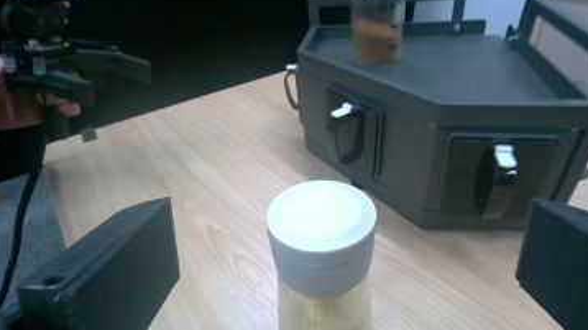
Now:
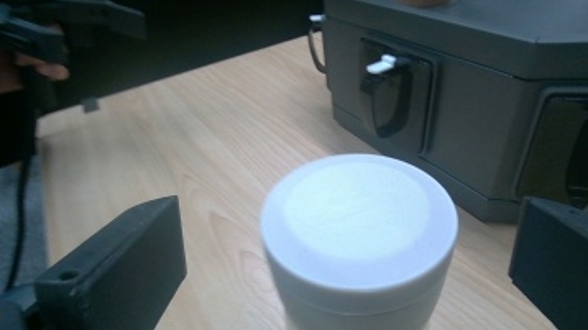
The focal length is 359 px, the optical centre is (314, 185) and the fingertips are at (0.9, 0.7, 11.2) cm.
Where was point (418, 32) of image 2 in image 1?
[369, 86]
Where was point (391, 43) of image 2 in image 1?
[349, 94]
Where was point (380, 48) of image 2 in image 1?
[340, 97]
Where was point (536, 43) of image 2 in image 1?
[440, 104]
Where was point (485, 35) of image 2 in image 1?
[413, 93]
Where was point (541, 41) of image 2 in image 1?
[443, 103]
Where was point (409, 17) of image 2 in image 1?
[360, 78]
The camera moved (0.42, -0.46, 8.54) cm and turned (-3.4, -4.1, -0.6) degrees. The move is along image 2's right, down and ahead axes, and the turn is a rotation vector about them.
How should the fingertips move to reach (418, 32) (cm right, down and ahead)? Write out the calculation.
Match in image 1: (369, 86)
Lens distortion: small
With the camera's turn undone = (369, 86) rotated by (3.4, 4.1, 0.6) degrees = (398, 62)
Disparity in y = 62 - 32 = 30 px
Pixels from centre = 62 - 185 = -123 px
Depth = (focal length * move down - pixels from centre * move ahead) / disparity = (359 * (-0.46) - (-123) * 8.54) / 30 = (-165.14 - (-1050.42)) / 30 = 885.28 / 30 = 29.5 cm
Right of the camera = (x - centre x) * depth / focal length = (418 - 314) * 29.5 / 359 = 8.5 cm
Down from the camera = (y - centre y) * depth / focal length = (32 - 185) * 29.5 / 359 = -12.6 cm
From the fingertips = (right, down, depth) - fingertips = (8.5, -12.6, 29.5) - (0.9, 0.7, 11.2) = (7.6, -13.3, 18.3) cm
Would closing now pinch that exact spot? no
